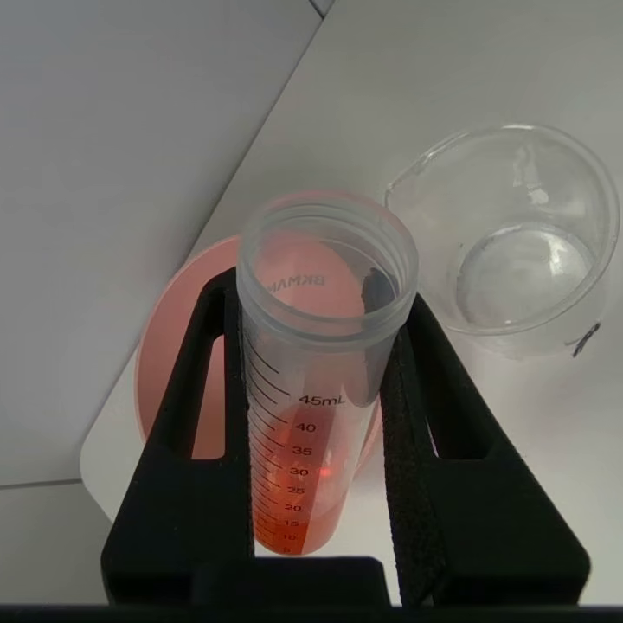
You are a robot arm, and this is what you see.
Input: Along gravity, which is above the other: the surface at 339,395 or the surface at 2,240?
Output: the surface at 339,395
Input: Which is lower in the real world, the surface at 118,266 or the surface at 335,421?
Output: the surface at 118,266
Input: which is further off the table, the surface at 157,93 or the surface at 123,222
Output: the surface at 157,93
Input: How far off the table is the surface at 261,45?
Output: 1.7 inches
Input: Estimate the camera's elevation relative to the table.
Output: 12.5 inches
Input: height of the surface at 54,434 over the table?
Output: 1.4 inches
